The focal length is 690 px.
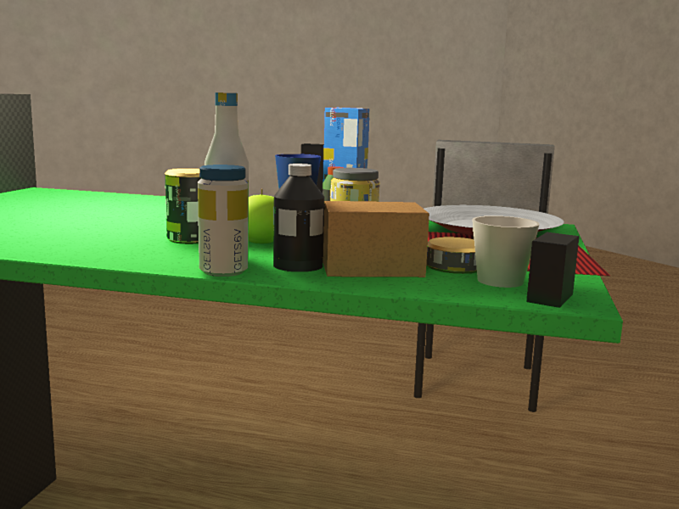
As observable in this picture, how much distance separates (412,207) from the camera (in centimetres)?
93.8

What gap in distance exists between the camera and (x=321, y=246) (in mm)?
941

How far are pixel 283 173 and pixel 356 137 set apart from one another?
15.9 centimetres

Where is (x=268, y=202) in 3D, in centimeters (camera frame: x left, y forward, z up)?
(10.9, 106.4, 8.0)

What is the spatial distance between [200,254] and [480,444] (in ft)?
4.67

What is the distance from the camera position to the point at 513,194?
99.71 inches

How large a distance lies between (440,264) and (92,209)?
0.76 m

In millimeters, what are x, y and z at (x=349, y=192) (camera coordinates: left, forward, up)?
(-17, 1194, 106)

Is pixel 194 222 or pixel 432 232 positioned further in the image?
pixel 432 232

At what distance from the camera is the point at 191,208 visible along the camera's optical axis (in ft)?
3.48

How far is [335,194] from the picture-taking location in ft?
3.97

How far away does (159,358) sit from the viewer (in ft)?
8.67

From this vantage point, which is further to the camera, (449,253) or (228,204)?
(449,253)

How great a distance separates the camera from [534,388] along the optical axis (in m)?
2.27

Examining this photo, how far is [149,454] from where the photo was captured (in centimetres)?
194.6

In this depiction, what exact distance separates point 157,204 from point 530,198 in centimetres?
152.6

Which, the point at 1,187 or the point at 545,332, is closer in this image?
the point at 545,332
